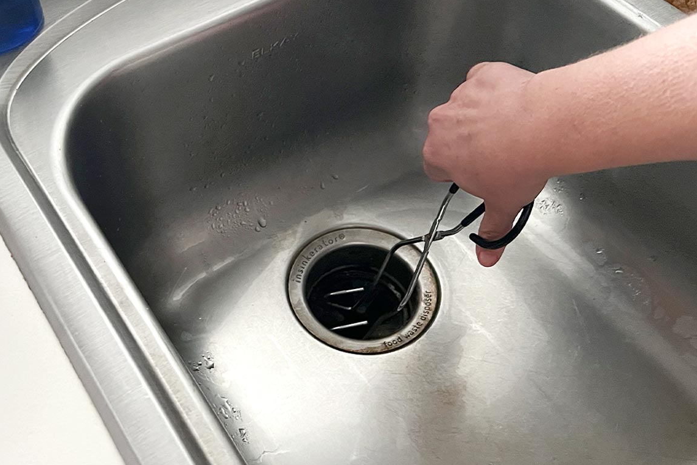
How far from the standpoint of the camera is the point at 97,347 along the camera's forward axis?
0.38 m

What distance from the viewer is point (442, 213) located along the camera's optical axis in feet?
1.95

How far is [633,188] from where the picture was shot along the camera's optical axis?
0.64 metres

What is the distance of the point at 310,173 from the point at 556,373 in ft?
1.00

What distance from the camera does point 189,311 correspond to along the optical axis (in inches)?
25.0

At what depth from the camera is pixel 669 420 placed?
1.94ft

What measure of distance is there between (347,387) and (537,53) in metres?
0.36

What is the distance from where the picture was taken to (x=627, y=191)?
25.6 inches

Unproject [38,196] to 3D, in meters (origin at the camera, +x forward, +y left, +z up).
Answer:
(0.45, 0.20, 0.02)

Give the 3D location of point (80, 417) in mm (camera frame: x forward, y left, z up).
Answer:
(354, 137, -95)

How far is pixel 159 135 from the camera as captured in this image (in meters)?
0.58

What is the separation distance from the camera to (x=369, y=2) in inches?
24.9

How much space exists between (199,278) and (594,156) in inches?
15.5

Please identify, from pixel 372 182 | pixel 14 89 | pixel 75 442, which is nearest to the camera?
pixel 75 442

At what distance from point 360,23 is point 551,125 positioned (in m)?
0.30

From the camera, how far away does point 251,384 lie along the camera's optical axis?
59 centimetres

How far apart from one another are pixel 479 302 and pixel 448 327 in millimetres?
40

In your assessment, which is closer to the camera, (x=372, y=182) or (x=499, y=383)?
(x=499, y=383)

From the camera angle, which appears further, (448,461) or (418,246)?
(418,246)

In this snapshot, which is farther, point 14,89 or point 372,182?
point 372,182

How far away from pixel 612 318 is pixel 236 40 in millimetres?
424

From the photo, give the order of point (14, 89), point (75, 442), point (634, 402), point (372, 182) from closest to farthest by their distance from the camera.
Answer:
1. point (75, 442)
2. point (14, 89)
3. point (634, 402)
4. point (372, 182)

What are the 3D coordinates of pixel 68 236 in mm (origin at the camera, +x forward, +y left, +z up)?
(428, 173, -2)
